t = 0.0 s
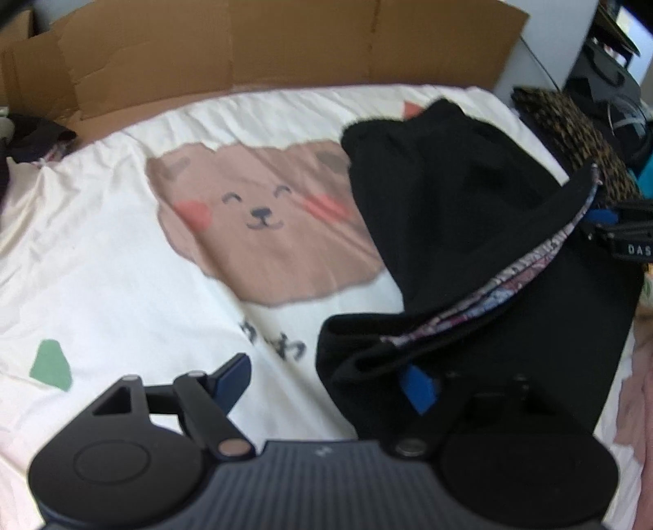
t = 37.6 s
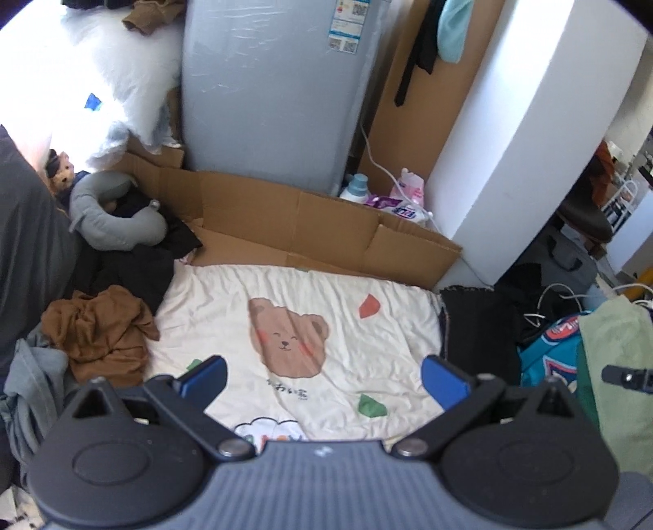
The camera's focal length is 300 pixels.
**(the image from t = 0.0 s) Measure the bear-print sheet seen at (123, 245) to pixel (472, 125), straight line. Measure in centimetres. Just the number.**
33.5

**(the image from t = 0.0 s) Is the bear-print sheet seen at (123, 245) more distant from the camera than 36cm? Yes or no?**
No.

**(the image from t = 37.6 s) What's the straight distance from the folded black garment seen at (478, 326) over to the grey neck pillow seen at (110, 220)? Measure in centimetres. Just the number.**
96.5

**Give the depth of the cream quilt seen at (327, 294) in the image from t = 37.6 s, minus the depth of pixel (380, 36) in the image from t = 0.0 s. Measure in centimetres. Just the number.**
50.5

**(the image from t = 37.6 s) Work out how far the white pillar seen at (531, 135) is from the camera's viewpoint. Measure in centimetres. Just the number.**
48.2

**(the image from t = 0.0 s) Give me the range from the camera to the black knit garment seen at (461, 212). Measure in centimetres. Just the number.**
20.7

